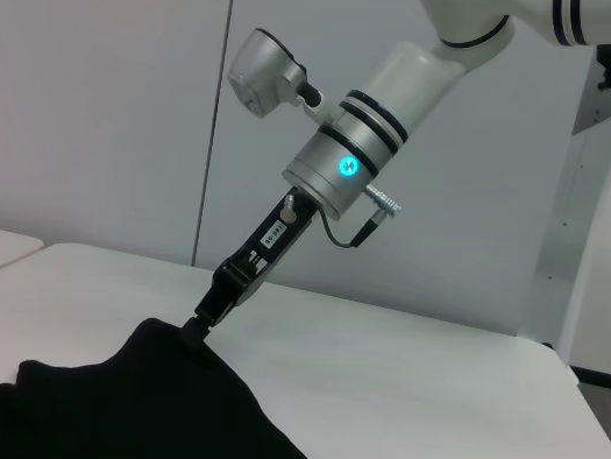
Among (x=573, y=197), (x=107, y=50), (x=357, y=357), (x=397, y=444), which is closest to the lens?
(x=397, y=444)

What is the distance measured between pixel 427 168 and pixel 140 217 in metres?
0.338

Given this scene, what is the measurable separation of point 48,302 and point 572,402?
1.588 ft

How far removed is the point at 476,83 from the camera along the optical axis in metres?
0.771

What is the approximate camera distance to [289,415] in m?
0.526

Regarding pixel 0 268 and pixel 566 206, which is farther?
pixel 566 206

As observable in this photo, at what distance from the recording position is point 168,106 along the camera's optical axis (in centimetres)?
80.1

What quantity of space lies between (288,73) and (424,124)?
0.319 metres

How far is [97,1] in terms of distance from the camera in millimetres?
778

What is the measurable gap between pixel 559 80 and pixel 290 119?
28.9 centimetres

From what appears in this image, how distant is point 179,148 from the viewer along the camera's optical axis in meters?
0.812

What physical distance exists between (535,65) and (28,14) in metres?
0.554

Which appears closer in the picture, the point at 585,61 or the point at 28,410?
the point at 28,410

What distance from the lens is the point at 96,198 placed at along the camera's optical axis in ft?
2.729

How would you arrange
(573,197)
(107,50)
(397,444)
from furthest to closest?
(573,197) → (107,50) → (397,444)

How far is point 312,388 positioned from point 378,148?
20.7 centimetres

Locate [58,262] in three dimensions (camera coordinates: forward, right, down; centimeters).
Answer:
(75.7, -26.4, 3.6)

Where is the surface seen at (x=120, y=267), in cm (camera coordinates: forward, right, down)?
(77.9, -20.4, 4.2)

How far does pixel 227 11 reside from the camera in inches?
30.38

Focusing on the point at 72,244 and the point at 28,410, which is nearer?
the point at 28,410

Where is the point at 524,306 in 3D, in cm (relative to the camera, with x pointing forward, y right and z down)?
(82.8, 25.2, 8.9)

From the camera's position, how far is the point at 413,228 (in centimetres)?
81.3

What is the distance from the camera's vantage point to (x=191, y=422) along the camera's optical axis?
1.565ft
